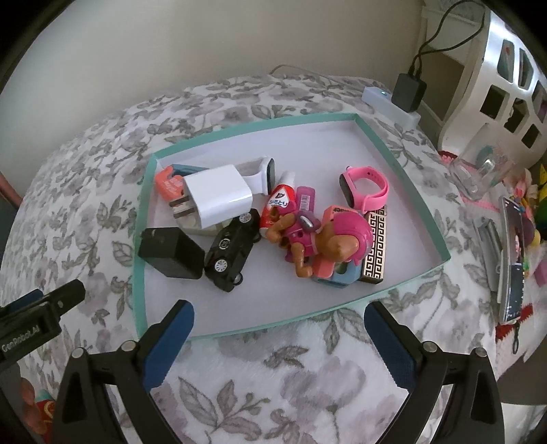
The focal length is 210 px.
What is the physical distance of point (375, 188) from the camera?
0.222 meters

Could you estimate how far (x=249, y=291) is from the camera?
0.178 metres

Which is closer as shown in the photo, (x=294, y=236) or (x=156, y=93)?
(x=294, y=236)

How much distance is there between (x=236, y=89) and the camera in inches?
13.87

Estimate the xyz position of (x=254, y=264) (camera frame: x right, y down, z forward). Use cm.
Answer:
(-2.0, 2.2, 18.8)

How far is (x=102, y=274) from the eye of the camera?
0.192 meters

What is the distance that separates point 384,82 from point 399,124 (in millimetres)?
265

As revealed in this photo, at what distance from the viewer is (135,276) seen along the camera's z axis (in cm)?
16.0

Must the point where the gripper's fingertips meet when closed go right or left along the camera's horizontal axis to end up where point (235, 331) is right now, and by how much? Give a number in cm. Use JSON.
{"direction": "left", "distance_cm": 3.1}

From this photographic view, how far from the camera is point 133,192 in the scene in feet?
0.799

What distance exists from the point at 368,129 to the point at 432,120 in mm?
267

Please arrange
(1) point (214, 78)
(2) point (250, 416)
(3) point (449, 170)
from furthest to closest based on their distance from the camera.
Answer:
(1) point (214, 78)
(3) point (449, 170)
(2) point (250, 416)

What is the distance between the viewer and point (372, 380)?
138 millimetres

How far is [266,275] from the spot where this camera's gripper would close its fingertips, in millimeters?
56

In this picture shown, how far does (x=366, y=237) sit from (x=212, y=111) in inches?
13.40

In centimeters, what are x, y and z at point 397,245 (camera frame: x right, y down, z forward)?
(12.2, 0.5, 19.0)

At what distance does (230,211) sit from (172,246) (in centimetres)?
5.1

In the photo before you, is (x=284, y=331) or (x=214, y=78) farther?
(x=214, y=78)

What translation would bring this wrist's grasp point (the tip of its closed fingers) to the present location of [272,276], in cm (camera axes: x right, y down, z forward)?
(-0.5, -0.5, 5.4)

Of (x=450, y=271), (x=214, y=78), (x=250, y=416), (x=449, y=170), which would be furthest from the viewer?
(x=214, y=78)

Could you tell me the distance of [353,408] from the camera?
0.128m

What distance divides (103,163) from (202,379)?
41.6 cm

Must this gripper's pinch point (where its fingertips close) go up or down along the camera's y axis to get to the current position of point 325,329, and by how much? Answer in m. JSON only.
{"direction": "down", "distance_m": 0.038}

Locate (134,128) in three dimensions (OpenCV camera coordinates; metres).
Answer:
(-0.306, -0.243, 0.329)

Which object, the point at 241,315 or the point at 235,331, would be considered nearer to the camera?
the point at 235,331

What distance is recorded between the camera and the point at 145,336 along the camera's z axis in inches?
2.70

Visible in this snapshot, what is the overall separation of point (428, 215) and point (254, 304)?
0.192 metres
